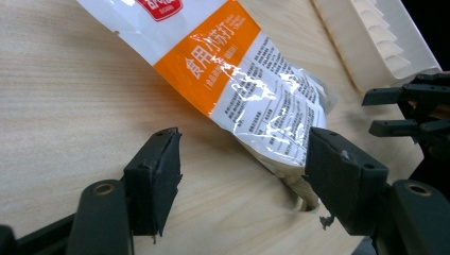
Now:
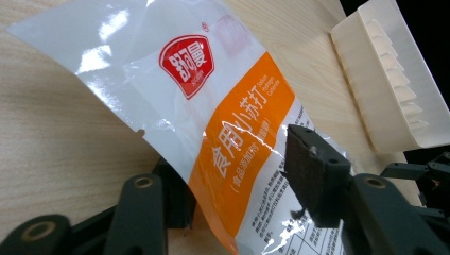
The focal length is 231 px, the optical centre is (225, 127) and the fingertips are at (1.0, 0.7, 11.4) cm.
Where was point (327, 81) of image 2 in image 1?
[304, 30]
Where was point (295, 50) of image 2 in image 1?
[269, 2]
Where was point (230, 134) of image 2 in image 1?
[202, 53]
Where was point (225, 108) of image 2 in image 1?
[196, 35]
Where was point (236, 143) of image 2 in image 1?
[207, 59]
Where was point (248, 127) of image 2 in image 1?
[217, 48]
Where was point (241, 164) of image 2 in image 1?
[213, 73]
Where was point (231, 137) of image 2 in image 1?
[203, 55]
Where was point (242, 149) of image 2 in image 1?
[213, 63]
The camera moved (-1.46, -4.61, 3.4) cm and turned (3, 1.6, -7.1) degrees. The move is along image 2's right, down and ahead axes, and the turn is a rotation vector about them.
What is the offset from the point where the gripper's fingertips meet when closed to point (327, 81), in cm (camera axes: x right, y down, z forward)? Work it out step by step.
Same point in image 1: (304, 30)
Lens distortion: small
Corrected for the turn = (304, 30) rotated by (-3, -1.6, 7.1) degrees = (306, 54)
Disparity in y = 54 − 81 = -27 px
Pixels from centre = 54 − 127 = -73 px
Depth = (focal length × move down − pixels from centre × move ahead) ÷ disparity = (231 × (-4.61) − (-73) × 3.4) ÷ (-27) = (-1064.91 − (-248.2)) ÷ (-27) = -816.71 ÷ (-27) = 30.2 cm
Right of the camera ≈ 13.4 cm
Down from the camera ≈ -6.1 cm
From the fingertips = (right, down, depth) − fingertips = (13.4, -6.1, 30.2) − (1.0, 0.7, 11.4) = (12.4, -6.8, 18.8) cm
Would the fingertips close on that exact spot? no
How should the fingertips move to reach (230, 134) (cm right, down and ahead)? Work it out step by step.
Same point in image 1: (202, 53)
Lens distortion: small
Corrected for the turn = (202, 53) rotated by (-3, -1.6, 7.1) degrees = (204, 63)
Disparity in y = 63 − 134 = -71 px
Pixels from centre = 63 − 127 = -64 px
Depth = (focal length × move down − pixels from centre × move ahead) ÷ disparity = (231 × (-4.61) − (-64) × 3.4) ÷ (-71) = (-1064.91 − (-217.6)) ÷ (-71) = -847.31 ÷ (-71) = 11.9 cm
Right of the camera = (x − centre x) × depth ÷ focal length = (230 − 225) × 11.9 ÷ 231 = 0.3 cm
Down from the camera = (y − centre y) × depth ÷ focal length = (134 − 127) × 11.9 ÷ 231 = 0.4 cm
From the fingertips = (right, down, depth) − fingertips = (0.3, 0.4, 11.9) − (1.0, 0.7, 11.4) = (-0.7, -0.3, 0.5) cm
Would the fingertips close on that exact spot? maybe
